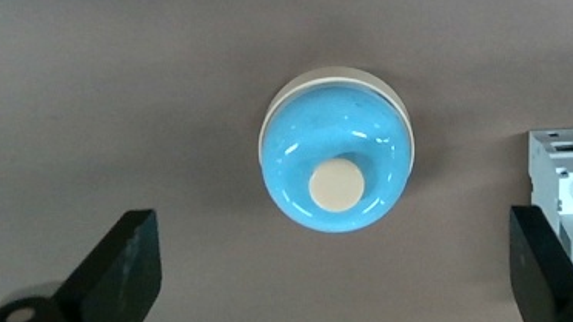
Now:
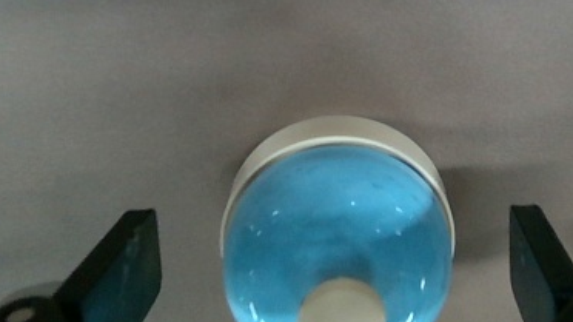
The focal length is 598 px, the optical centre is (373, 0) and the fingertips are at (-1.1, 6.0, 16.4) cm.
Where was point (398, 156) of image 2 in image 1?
[374, 90]
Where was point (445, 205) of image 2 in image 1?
[405, 120]
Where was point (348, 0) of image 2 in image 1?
out of view
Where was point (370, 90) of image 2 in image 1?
[356, 48]
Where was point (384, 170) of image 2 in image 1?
[364, 97]
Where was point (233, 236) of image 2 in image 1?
[267, 141]
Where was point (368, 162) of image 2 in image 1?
[354, 92]
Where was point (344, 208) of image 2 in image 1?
[338, 119]
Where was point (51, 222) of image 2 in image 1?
[146, 144]
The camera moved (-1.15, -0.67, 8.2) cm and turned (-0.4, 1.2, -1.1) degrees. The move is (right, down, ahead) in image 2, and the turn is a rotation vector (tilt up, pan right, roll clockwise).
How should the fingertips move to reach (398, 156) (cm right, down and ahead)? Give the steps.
In image 1: (374, 90)
Lens distortion: small
Without the rotation = (374, 90) rotated by (0.4, -1.2, 1.1) degrees = (360, 86)
Disparity in y = 86 - 156 = -70 px
Pixels from centre = 86 - 0 = 86 px
Depth = (focal length * move down - pixels from centre * move ahead) / disparity = (598 * (-0.67) - 86 * 8.2) / (-70) = (-400.66 - 705.2) / (-70) = -1105.86 / (-70) = 15.8 cm
Right of the camera = (x - centre x) * depth / focal length = (398 - 373) * 15.8 / 598 = 0.7 cm
Down from the camera = (y - centre y) * depth / focal length = (156 - 0) * 15.8 / 598 = 4.1 cm
Offset = (right, down, depth) - fingertips = (0.7, 4.1, 15.8) - (-1.1, 6.0, 16.4) = (1.8, -1.9, -0.6) cm
Between the fingers? no
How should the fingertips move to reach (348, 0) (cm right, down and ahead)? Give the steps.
In image 1: out of view, so can't triangulate
Depth ~ 15.8 cm
Right of the camera = (x - centre x) * depth / focal length = (348 - 373) * 15.8 / 598 = -0.7 cm
Down from the camera = (y - centre y) * depth / focal length = (0 - 0) * 15.8 / 598 = 0.0 cm
Offset = (right, down, depth) - fingertips = (-0.7, 0.0, 15.8) - (-1.1, 6.0, 16.4) = (0.4, -6.0, -0.6) cm
Between the fingers? no
